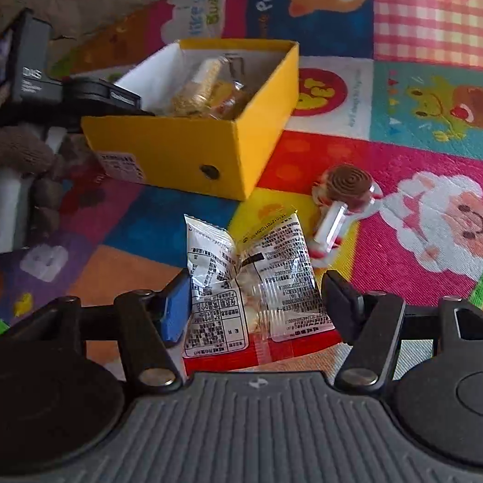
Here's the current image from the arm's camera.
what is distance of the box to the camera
264 millimeters

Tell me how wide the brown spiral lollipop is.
42 millimeters

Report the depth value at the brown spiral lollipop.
277 millimeters

